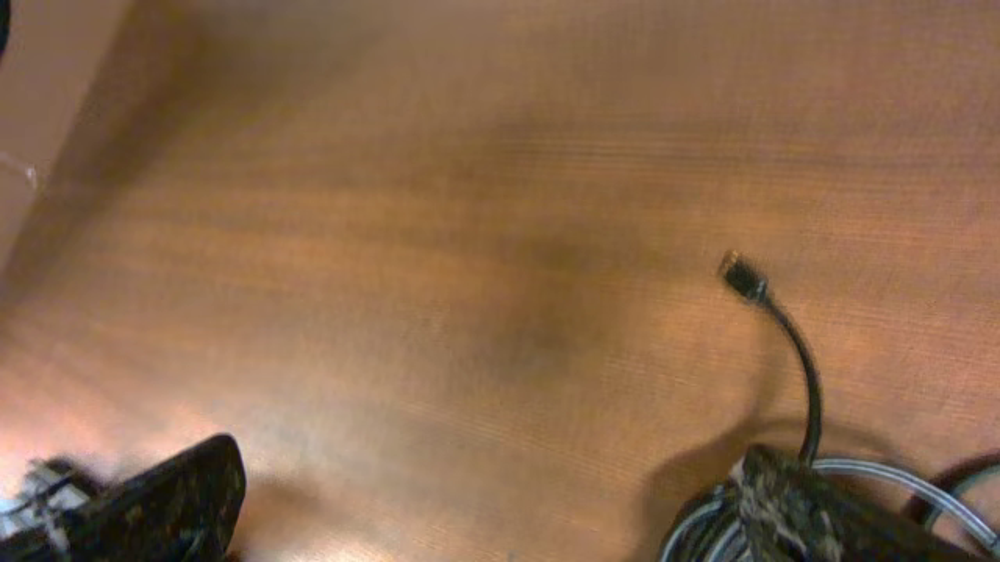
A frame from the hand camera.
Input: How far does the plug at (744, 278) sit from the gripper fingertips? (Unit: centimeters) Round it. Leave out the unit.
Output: 23
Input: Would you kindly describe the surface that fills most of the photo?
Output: Brown, wood-grained surface
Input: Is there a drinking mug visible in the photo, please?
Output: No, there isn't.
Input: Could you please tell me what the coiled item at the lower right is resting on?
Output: A brown wood-grain surface
